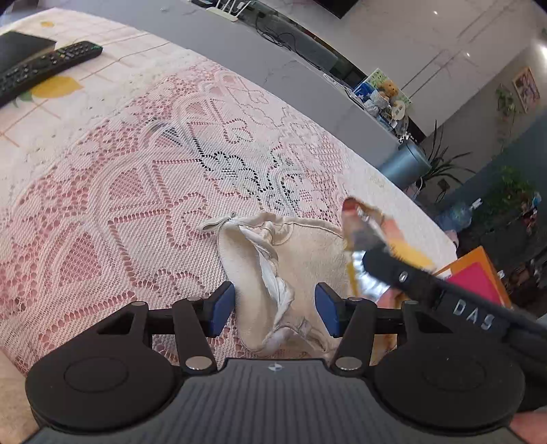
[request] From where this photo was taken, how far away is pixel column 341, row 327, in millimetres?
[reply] It's roughly 99 mm from the lens.
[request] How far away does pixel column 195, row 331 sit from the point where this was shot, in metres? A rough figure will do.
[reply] 0.08 m.
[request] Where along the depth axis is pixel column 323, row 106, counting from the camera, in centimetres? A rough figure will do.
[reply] It's 146 cm away.
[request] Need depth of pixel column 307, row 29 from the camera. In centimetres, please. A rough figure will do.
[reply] Pixel column 307, row 29 sits about 126 cm away.
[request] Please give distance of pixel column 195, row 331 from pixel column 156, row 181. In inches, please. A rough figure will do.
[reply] approx 5 in
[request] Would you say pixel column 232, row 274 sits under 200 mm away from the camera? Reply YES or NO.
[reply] YES
